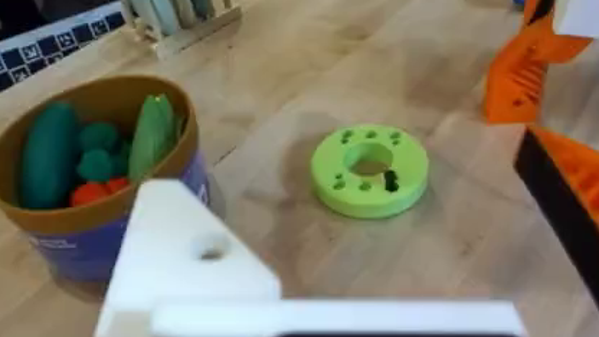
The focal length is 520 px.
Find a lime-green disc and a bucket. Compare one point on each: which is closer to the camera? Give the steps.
Lime-green disc: pixel (370, 160), depth ≈ 41.9 cm
Bucket: pixel (75, 234), depth ≈ 30.1 cm
Comparison: 30.1 < 41.9
Closer: bucket
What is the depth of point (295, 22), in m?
0.642
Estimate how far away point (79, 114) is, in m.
0.404
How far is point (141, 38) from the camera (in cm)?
66.9
